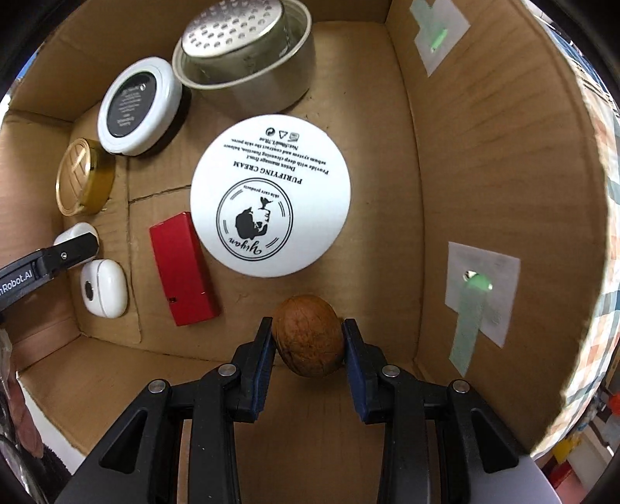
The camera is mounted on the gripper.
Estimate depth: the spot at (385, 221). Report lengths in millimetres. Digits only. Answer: 120
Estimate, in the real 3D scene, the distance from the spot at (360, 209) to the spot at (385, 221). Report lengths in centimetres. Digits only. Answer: 1.5
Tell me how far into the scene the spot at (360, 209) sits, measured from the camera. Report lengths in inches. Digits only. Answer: 4.8
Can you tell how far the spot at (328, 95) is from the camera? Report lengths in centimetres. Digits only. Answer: 11.1
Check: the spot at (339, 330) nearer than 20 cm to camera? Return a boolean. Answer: True
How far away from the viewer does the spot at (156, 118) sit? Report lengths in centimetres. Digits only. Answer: 10.0
